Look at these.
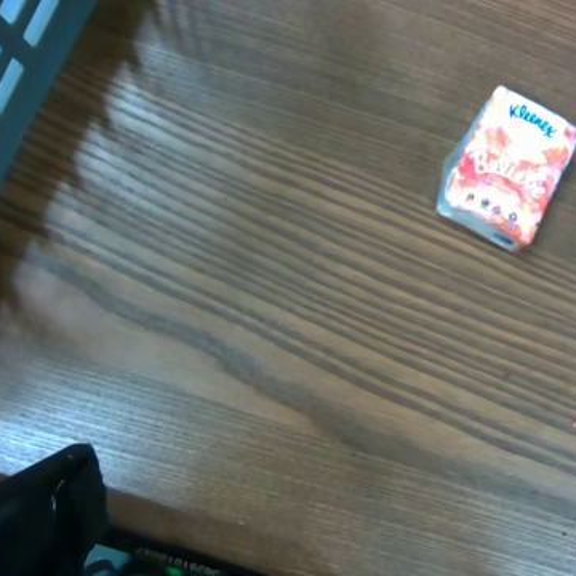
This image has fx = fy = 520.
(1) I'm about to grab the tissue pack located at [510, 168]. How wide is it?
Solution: Around 58 millimetres.
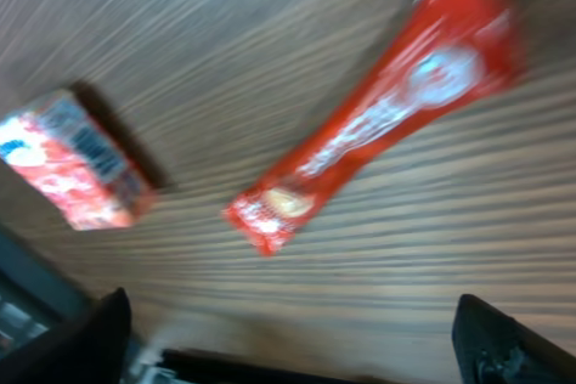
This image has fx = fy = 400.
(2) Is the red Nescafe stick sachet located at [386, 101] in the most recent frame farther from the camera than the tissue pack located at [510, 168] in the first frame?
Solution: No.
